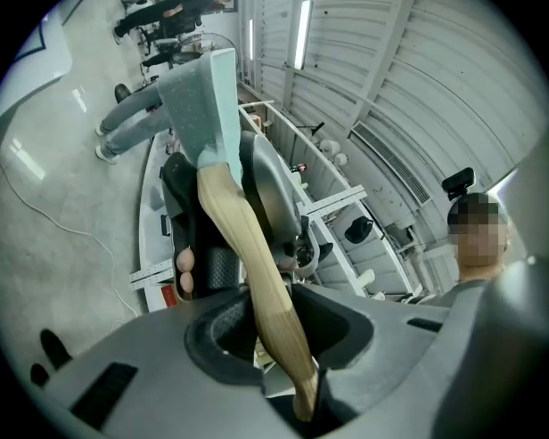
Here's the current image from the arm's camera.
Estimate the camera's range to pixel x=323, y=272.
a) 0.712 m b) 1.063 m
b) 1.063 m
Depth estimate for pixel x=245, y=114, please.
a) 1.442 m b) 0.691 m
a) 1.442 m
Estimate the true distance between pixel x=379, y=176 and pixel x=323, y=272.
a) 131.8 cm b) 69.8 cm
a) 131.8 cm
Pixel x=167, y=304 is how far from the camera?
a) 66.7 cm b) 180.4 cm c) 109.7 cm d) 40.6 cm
a) 66.7 cm
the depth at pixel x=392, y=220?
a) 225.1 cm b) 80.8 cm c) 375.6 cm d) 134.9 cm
d) 134.9 cm
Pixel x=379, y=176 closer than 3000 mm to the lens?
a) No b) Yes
b) Yes
